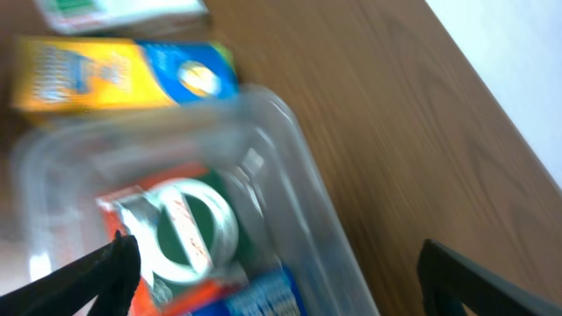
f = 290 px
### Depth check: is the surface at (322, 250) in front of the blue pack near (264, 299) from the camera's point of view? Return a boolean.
false

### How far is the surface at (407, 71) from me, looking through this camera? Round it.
I'd estimate 0.36 m.

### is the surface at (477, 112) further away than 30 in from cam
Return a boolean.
false

